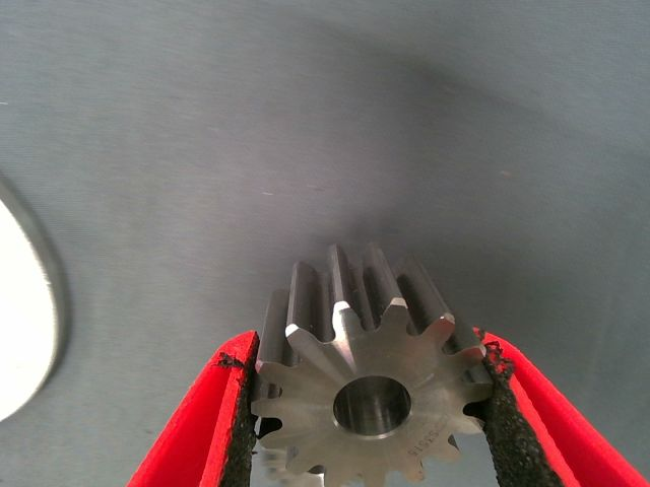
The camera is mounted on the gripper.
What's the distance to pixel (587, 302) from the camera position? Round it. Approximately 6 inches.
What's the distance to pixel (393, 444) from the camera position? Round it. Approximately 3 inches.
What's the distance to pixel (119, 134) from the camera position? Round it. Approximately 5 inches.
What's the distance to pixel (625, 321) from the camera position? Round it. Approximately 6 inches.
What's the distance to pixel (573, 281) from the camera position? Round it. Approximately 6 inches.
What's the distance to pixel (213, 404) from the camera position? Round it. Approximately 3 inches.
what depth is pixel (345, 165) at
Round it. I'd say 5 inches.
